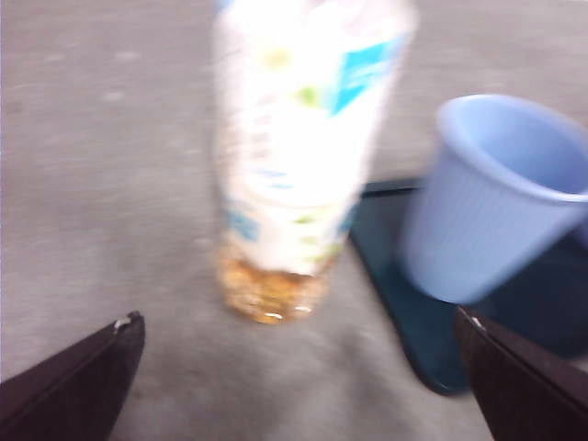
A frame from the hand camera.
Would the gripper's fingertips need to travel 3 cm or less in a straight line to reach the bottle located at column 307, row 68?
No.
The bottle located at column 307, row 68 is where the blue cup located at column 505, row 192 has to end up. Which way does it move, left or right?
left
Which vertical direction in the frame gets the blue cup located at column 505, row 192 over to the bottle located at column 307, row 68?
up
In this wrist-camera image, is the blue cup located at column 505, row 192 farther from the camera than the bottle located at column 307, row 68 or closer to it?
farther
